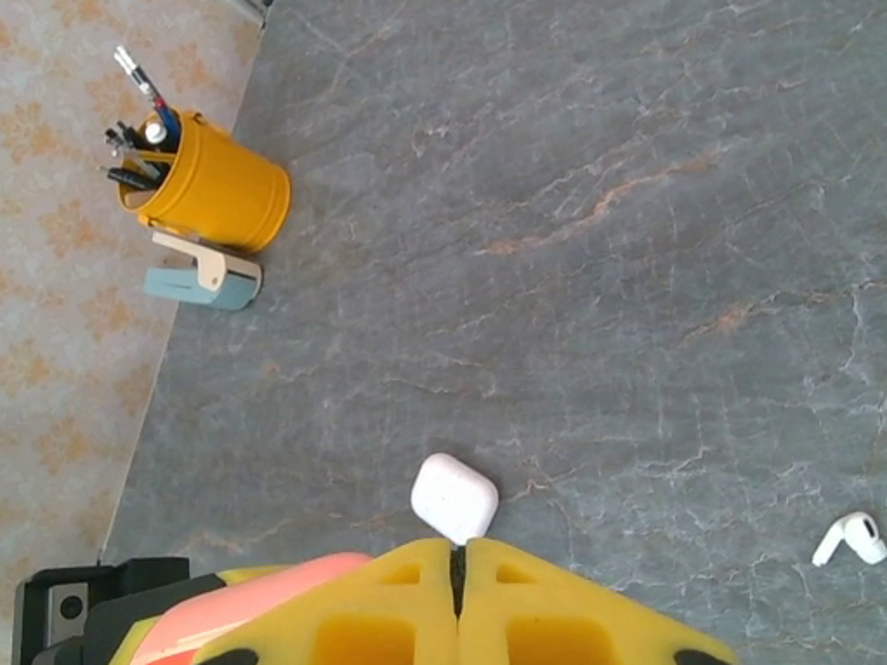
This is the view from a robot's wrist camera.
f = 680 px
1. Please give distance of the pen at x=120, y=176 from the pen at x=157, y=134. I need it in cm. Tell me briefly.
About 7.9 cm apart.
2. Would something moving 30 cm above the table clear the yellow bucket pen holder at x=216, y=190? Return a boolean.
true
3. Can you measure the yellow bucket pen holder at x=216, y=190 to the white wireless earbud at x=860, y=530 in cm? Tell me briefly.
Somewhere around 51.3 cm.
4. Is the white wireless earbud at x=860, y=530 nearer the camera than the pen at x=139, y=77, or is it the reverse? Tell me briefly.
Looks like the white wireless earbud.
